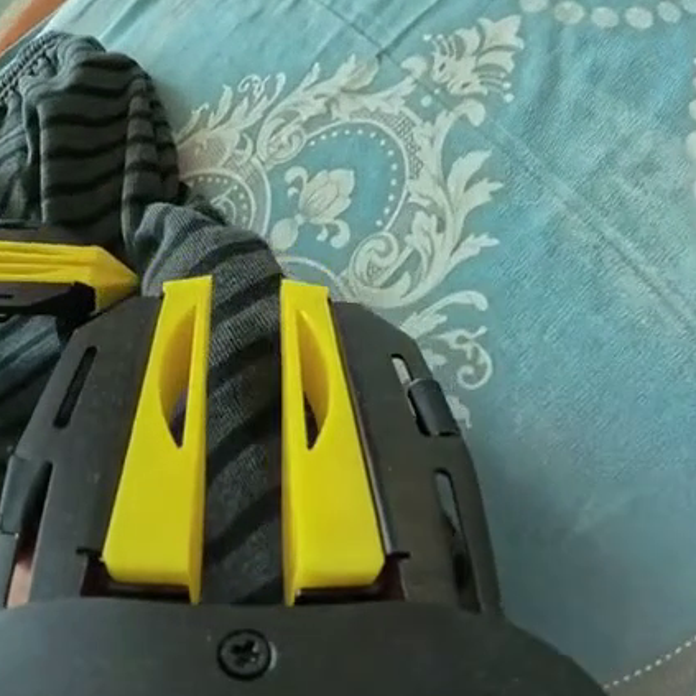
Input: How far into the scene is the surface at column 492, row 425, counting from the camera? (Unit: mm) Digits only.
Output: 218
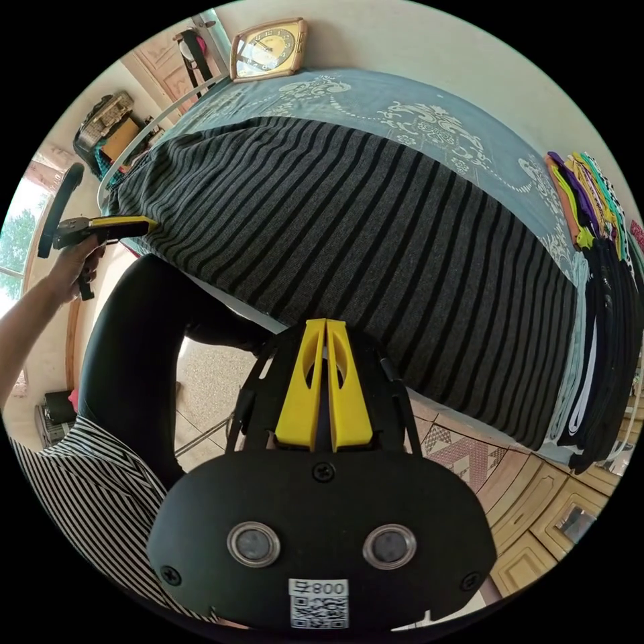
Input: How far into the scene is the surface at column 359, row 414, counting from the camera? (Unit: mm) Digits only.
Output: 67
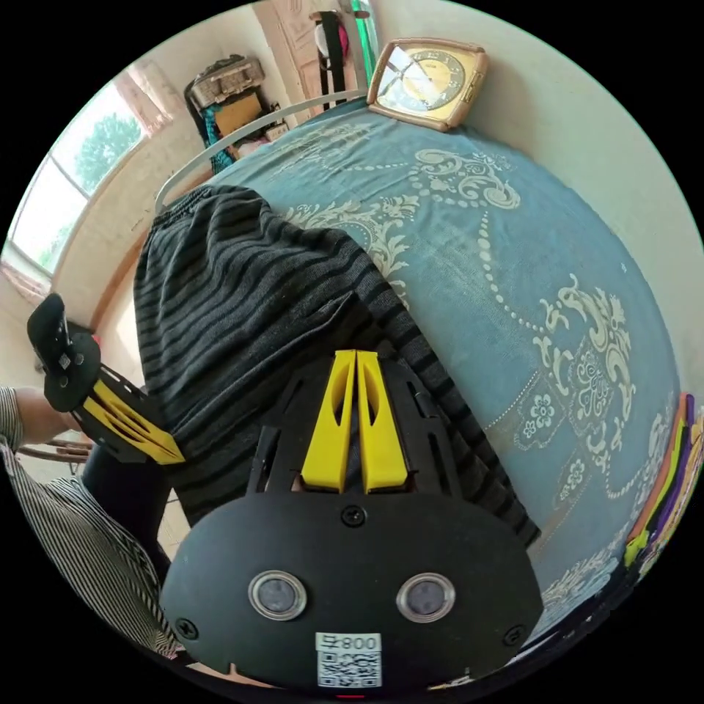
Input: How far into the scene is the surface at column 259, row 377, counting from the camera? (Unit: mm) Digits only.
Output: 205
